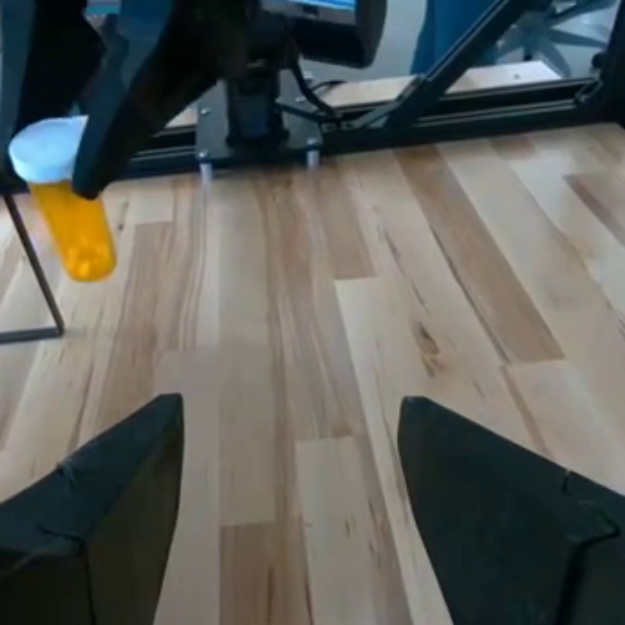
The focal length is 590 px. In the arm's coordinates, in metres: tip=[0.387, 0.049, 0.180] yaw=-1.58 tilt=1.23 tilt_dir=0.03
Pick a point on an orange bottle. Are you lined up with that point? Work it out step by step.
Orange bottle: pixel (82, 237)
Going straight down, the gripper lands: below the image
Gap right in the image: about -0.072 m
Gap up in the image: about 0.106 m
Image right, in the arm's axes = (cos(yaw), sin(yaw)) = (cos(-1.58), sin(-1.58)) = (-0.009, -1.000)
Image up, in the arm's axes = (-sin(yaw), cos(yaw)) = (1.000, -0.009)
Move = gap right * image right + gap up * image up = -0.072 * (-0.009, -1.000) + 0.106 * (1.000, -0.009) = (0.107, 0.071) m
Goal = tip + move = (0.387, 0.049) + (0.107, 0.071) = (0.494, 0.120) m
Length of the move = sqrt(0.107^2 + 0.071^2) = 0.128 m
Lined up (within 0.02 m)? 0.128 >= 0.02, so no
